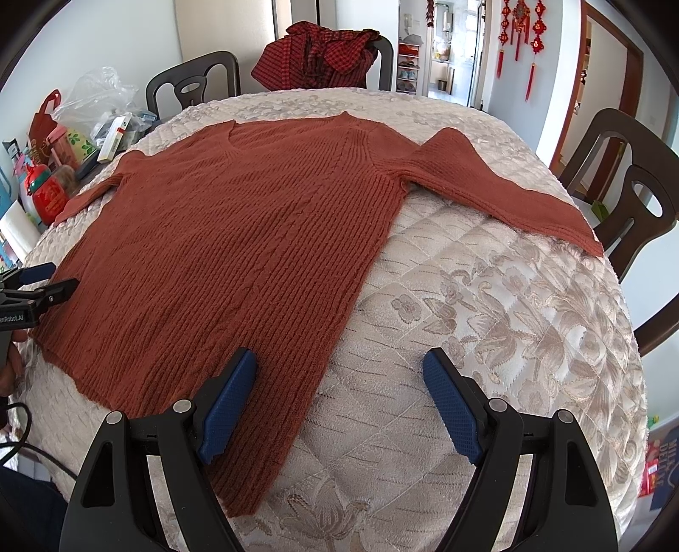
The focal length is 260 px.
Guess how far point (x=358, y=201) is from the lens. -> About 176 mm
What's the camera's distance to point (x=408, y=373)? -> About 114 mm
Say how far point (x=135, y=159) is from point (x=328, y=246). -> About 359 mm
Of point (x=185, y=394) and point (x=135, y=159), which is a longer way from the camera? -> Point (x=135, y=159)
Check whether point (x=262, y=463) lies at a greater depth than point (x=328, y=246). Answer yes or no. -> No
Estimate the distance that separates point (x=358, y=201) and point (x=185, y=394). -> About 159 mm
